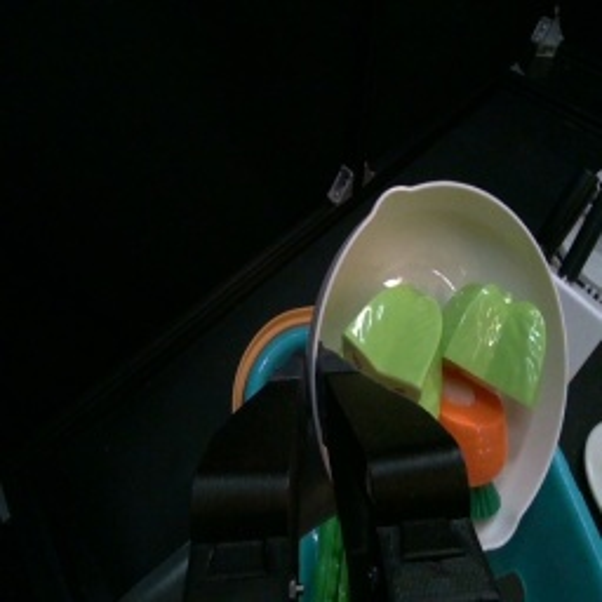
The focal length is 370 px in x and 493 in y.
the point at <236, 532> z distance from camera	3 in
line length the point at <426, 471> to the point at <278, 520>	1 in
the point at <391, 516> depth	3 in
